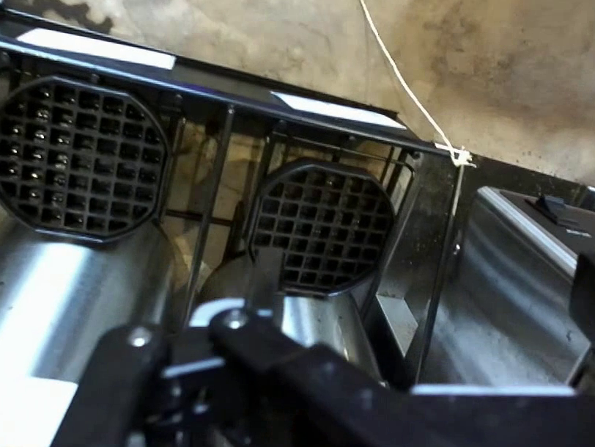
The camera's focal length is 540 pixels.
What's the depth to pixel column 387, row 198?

It's 387 millimetres away.

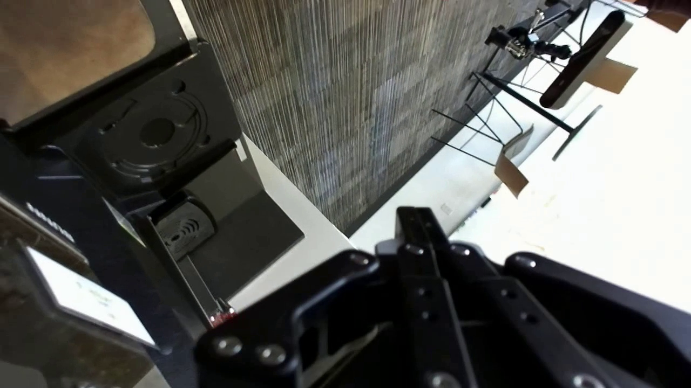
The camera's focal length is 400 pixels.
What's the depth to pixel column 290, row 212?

It's 841 millimetres away.

